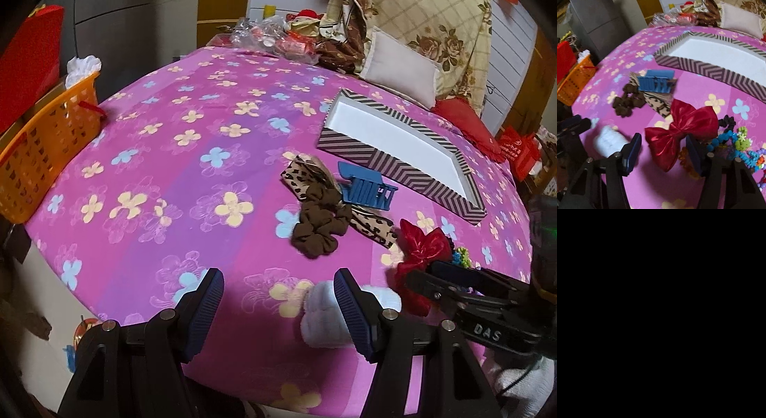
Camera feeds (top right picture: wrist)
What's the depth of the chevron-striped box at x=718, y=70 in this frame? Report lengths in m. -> 0.157 m
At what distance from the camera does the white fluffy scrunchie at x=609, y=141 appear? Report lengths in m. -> 0.124 m
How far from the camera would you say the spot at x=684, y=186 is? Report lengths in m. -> 0.095 m
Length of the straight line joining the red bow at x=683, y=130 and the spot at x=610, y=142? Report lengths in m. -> 0.108 m
